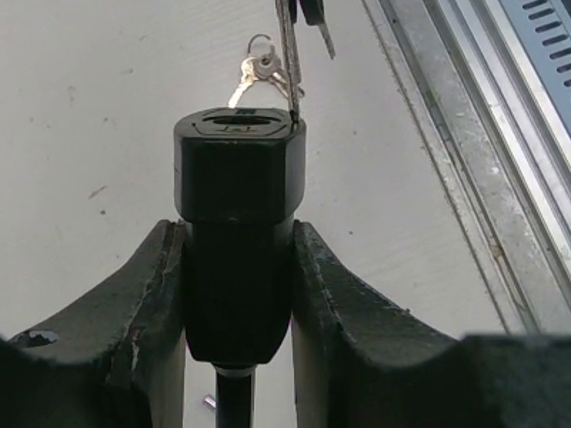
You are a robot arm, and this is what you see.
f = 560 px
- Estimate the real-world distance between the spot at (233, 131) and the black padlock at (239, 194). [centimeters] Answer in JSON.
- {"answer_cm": 1.3}
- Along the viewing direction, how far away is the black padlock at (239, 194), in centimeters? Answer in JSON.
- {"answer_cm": 10.7}
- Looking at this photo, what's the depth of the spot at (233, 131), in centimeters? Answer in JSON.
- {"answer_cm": 10.9}
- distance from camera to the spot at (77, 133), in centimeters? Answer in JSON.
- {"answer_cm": 41.9}
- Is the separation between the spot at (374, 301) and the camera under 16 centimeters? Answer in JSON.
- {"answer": true}
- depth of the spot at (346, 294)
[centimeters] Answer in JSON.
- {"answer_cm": 9.5}
